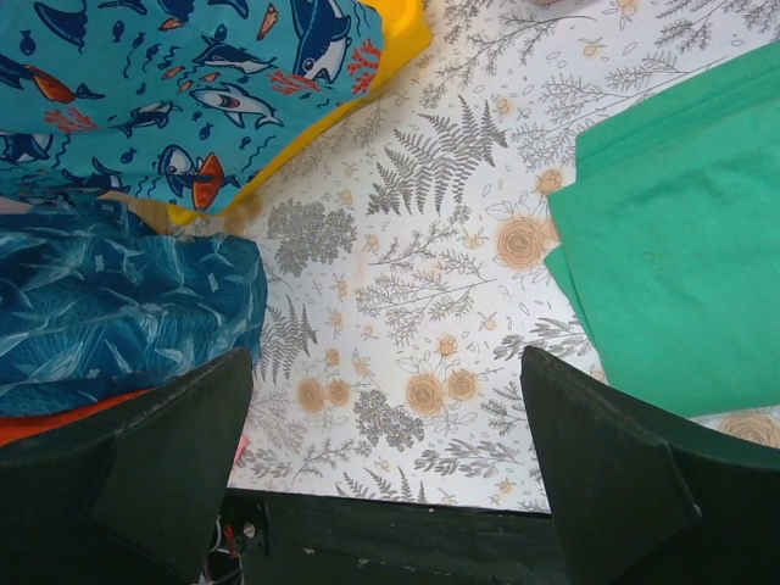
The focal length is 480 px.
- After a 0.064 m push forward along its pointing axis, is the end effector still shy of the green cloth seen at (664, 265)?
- yes
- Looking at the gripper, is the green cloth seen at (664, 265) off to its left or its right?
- right
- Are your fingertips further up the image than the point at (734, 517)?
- yes
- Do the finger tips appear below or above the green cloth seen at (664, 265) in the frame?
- below
